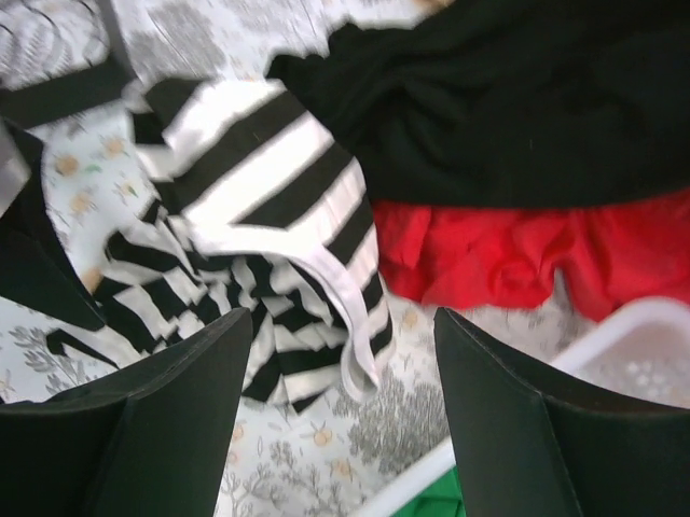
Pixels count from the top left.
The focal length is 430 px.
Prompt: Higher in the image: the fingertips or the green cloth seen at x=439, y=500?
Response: The fingertips are higher in the image.

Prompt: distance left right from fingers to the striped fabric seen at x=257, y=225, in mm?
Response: 42 millimetres to the left, approximately.

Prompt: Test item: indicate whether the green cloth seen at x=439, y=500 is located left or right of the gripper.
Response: Confirmed: right.

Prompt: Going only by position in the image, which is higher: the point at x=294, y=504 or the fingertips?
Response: The fingertips are higher in the image.

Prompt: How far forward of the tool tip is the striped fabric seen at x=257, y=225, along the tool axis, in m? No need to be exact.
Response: 0.07 metres more.

